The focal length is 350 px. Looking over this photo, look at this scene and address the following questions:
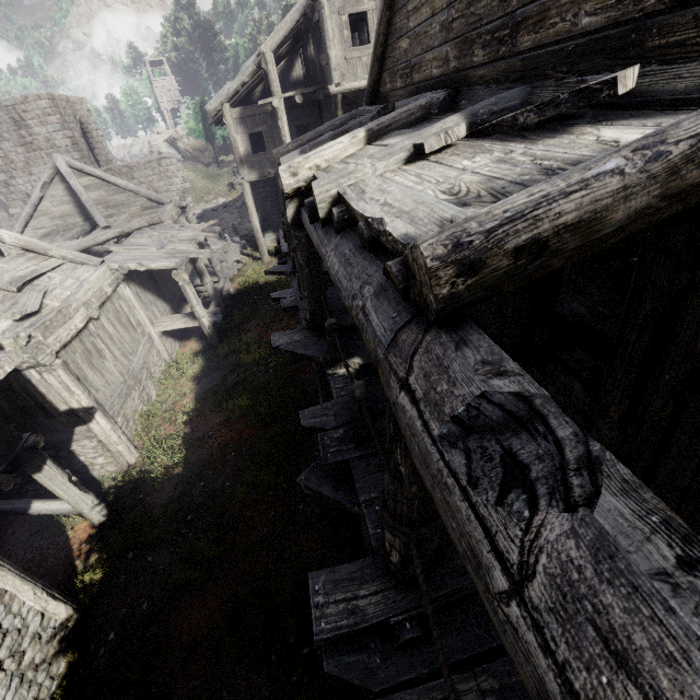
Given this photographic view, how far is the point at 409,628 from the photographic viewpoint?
2.68 meters

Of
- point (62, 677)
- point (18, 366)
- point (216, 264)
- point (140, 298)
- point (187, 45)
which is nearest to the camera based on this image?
point (62, 677)

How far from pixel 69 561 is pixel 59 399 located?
13.2ft

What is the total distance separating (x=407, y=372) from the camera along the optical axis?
5.51 feet

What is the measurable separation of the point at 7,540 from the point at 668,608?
48.5 ft

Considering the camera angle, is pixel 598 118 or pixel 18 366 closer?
pixel 598 118

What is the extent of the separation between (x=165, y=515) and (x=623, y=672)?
9.46 m

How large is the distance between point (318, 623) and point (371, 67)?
31.0ft

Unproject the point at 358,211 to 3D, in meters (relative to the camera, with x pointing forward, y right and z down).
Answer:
(2.63, 0.06, -1.04)

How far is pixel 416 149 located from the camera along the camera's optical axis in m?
3.34

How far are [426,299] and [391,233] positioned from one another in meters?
0.61

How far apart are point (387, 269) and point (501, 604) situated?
159 cm

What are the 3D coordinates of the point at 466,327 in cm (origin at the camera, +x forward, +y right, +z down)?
(170, 57, -11)

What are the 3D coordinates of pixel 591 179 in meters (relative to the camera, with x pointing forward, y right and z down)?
(1.58, 1.09, -0.77)

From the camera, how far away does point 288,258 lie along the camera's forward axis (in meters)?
10.2

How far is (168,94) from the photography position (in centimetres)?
5444

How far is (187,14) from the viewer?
52.7 metres

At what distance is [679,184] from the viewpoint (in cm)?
161

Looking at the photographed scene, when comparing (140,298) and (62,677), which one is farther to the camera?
(140,298)

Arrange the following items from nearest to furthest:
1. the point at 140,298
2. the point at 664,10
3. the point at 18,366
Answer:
the point at 664,10 → the point at 18,366 → the point at 140,298

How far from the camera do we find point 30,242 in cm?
1130

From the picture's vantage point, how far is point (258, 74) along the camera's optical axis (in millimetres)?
17703

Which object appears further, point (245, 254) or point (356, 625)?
point (245, 254)
